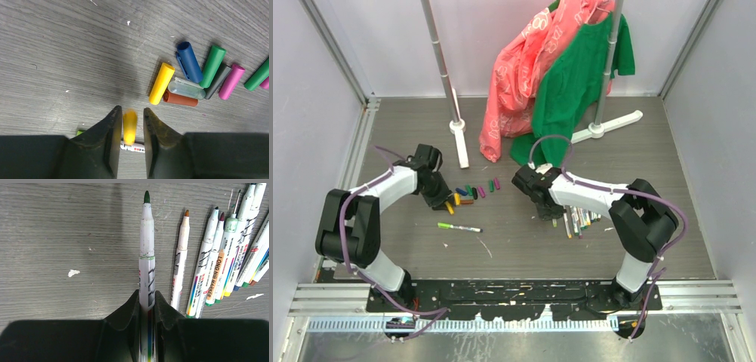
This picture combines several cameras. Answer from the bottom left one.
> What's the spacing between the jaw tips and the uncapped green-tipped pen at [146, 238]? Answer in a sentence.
Measured at the fingertips, my distance to the uncapped green-tipped pen at [146, 238] is 0.06 meters.
